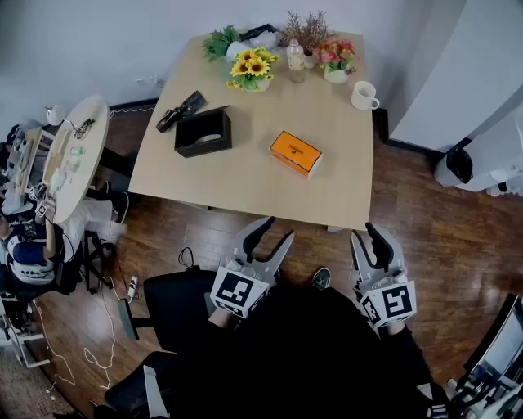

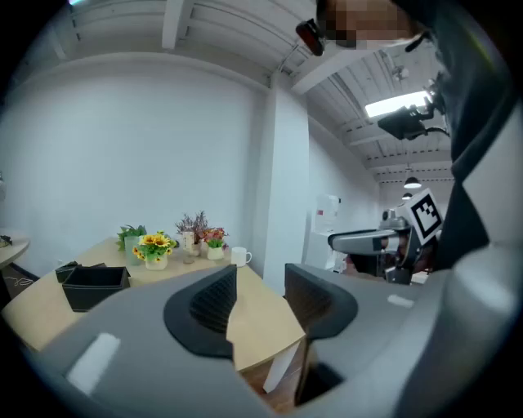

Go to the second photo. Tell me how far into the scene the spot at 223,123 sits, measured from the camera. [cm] 105.9 centimetres.
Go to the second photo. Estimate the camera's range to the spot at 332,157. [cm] 213.4 centimetres.
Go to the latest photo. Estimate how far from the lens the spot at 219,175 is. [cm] 108.2 centimetres.
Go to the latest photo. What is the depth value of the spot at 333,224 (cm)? 143.3 centimetres.
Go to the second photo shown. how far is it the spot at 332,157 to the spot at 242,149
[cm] 188.1 centimetres.
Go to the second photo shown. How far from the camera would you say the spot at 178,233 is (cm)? 63.7 centimetres.
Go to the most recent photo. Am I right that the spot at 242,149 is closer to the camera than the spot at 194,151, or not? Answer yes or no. No.
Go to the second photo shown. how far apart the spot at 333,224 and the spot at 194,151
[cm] 173.4 centimetres.
